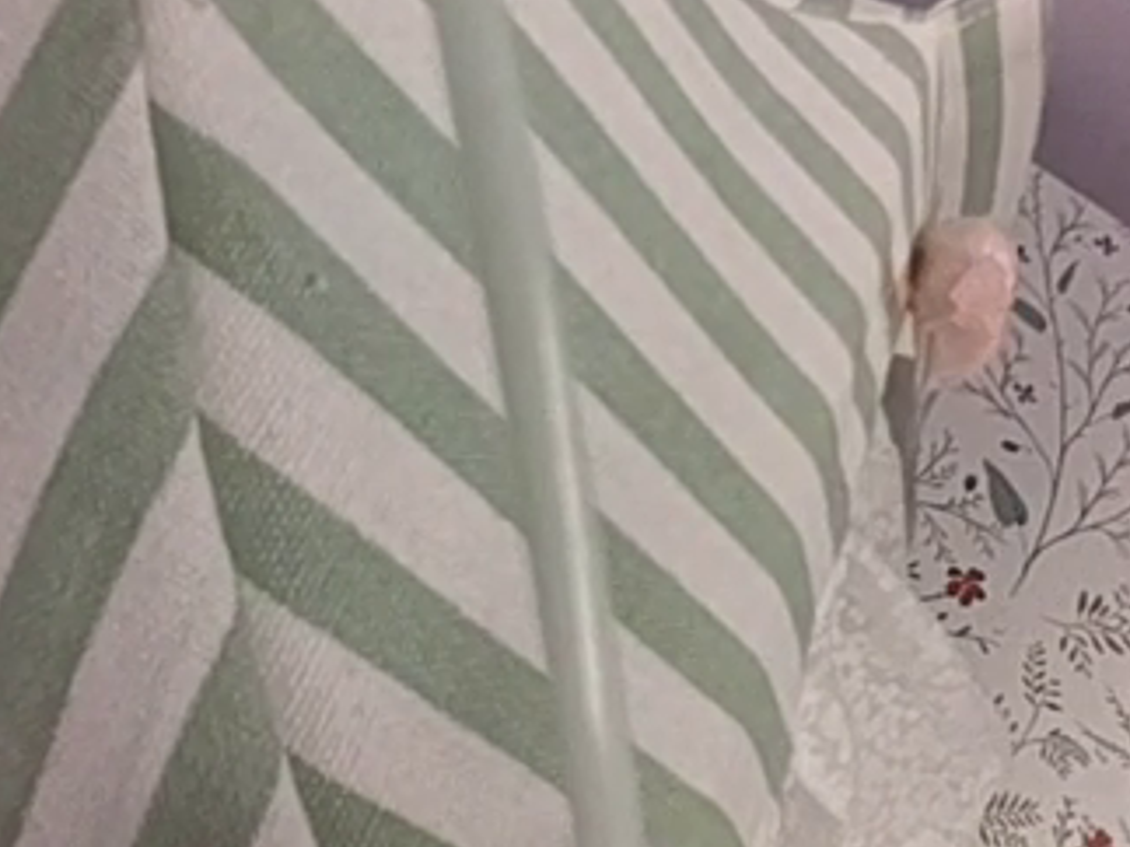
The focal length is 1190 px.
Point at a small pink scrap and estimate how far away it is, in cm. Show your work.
Location: (967, 260)
Edge pixels: (963, 218), (963, 376)
Size in pixels = 376 - 218 = 158 px
True size ≈ 2.5 cm
Depth = focal length · true size / size in pixels = 1190 · 2.5 / 158 = 18.8 cm
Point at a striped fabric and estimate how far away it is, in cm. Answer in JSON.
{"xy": [57, 740], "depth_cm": 7.9}
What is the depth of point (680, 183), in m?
0.131
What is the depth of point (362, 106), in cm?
9.4
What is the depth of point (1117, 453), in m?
0.517
